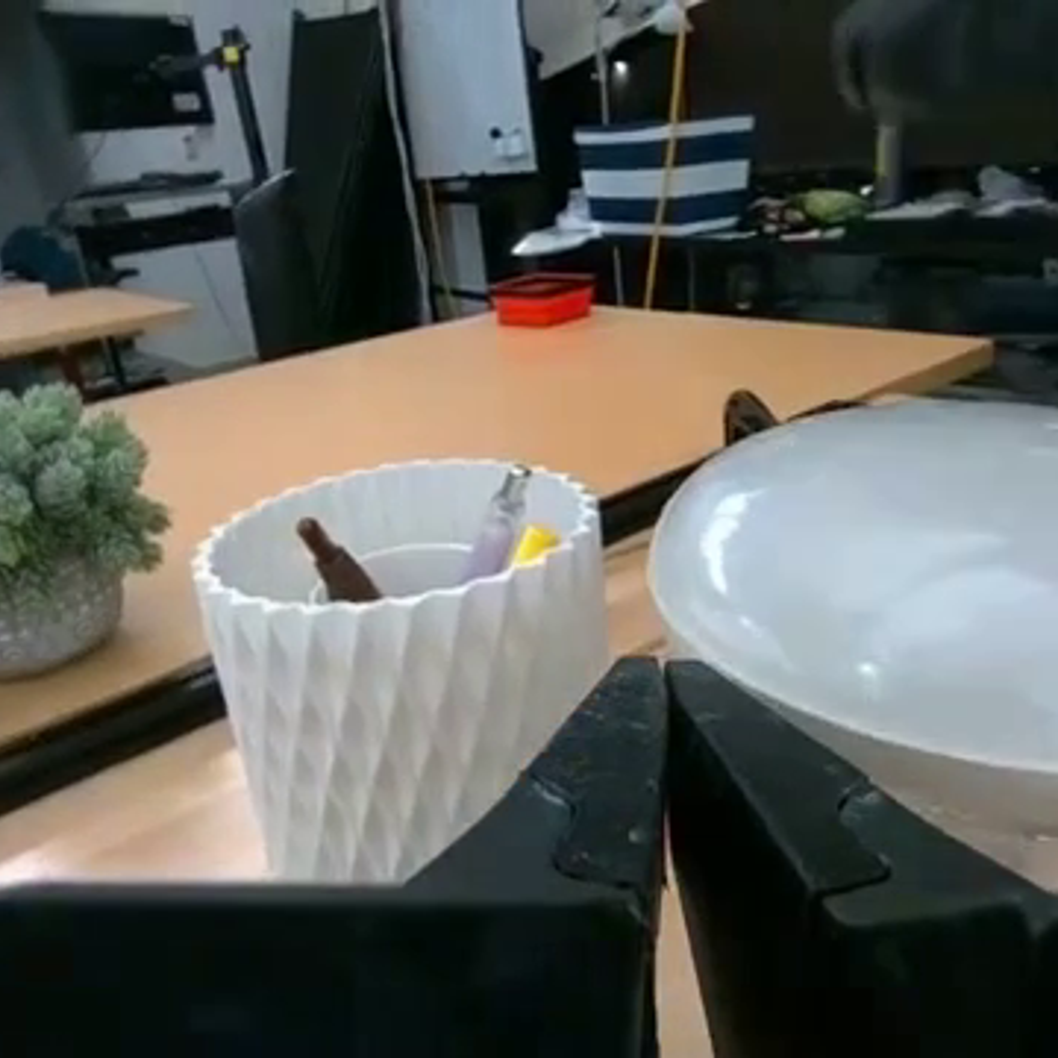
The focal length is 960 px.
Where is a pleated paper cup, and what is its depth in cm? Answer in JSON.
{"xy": [404, 695], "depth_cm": 25.7}
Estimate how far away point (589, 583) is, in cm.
27.5
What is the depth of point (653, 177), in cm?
223.0
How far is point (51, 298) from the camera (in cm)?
270.7
